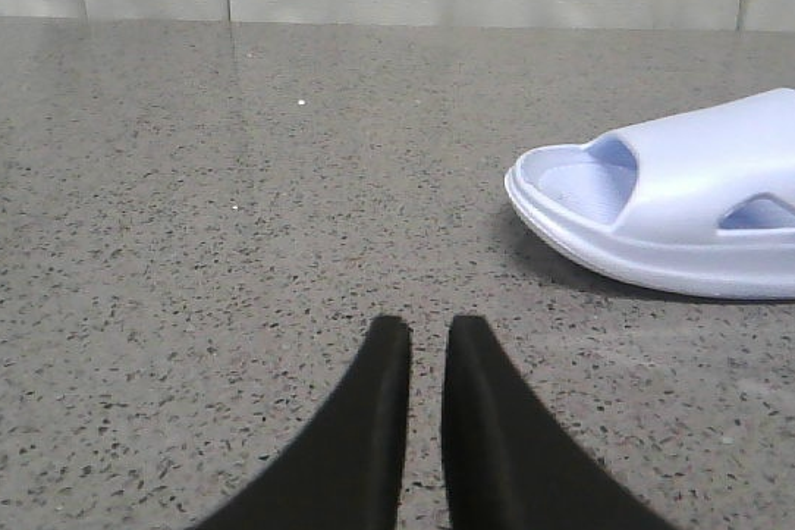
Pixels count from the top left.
How far laterally do the gripper fingers have to travel to be aligned with the slipper @ (x=754, y=197) in cm? Round it. Answer in JSON. Positive means right.

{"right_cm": 12}

How far must I push the gripper forward so the fingertips line up with the slipper @ (x=754, y=197) in cm? Round it. Answer in JSON.

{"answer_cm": 14}

